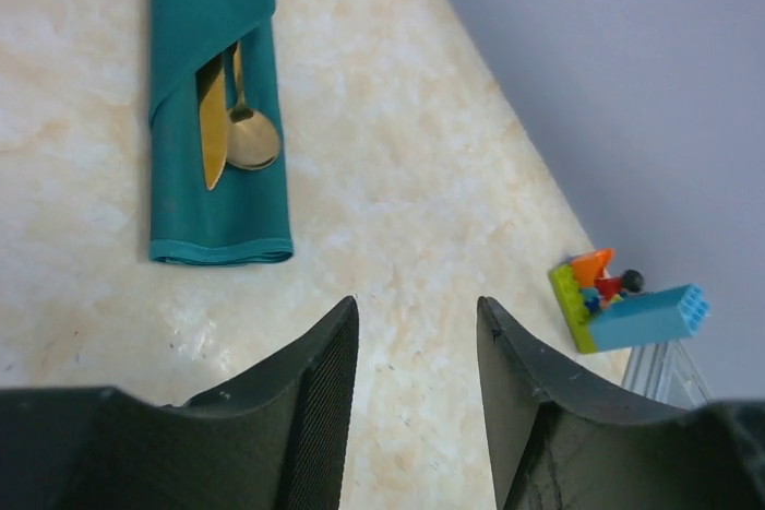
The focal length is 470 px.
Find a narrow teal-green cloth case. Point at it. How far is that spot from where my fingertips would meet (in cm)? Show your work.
Where the fingertips would meet: pixel (418, 309), depth ≈ 14.9 cm
Narrow teal-green cloth case: pixel (222, 226), depth ≈ 27.4 cm
Forward = object depth − fingertip depth = 27.4 − 14.9 = 12.5 cm
Right of the fingertips ≈ -11.4 cm
Down from the fingertips ≈ -3.2 cm
Total distance = √(forward² + right² + down²) = √(12.5² + (-11.4)² + (-3.2)²) = 17.2 cm
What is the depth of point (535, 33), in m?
0.547
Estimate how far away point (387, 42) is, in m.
0.432
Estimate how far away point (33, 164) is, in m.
0.230
